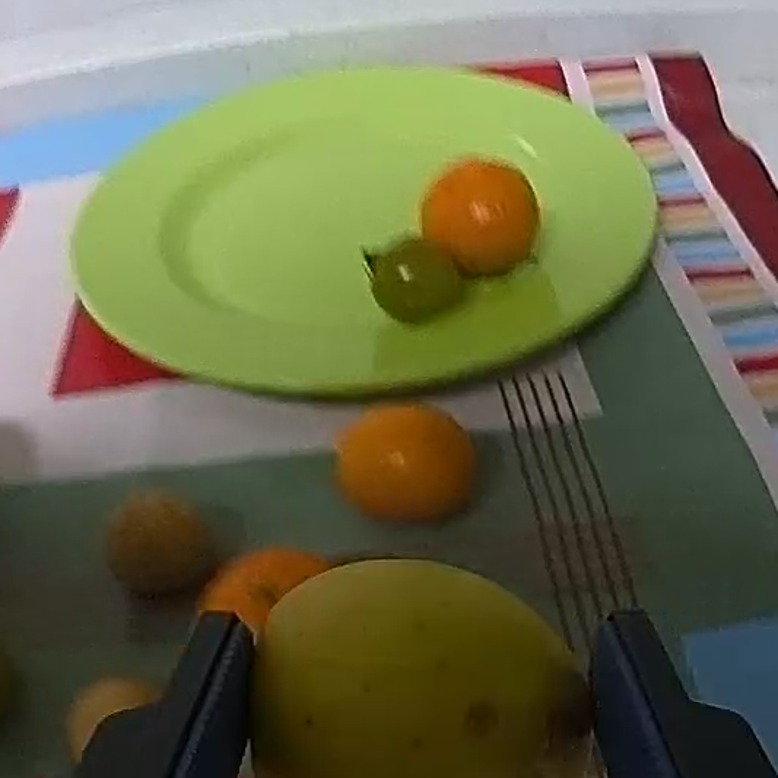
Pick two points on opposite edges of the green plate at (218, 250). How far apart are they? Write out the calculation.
Physical size ≈ 21.4 cm
Edges: (71, 261), (654, 203)
Apparent size = √((654 - 71)² + (261 - 203)²) = 586 px
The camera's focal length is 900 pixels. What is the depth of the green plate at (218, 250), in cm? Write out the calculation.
Distance = focal length · physical size / apparent size = 900 · 21.4 / 586 = 32.9 cm
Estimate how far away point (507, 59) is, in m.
0.423
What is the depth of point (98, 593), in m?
0.227
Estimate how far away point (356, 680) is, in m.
0.106
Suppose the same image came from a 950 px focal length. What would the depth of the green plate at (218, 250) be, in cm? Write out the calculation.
Distance = focal length · physical size / apparent size = 950 · 21.4 / 586 = 34.7 cm
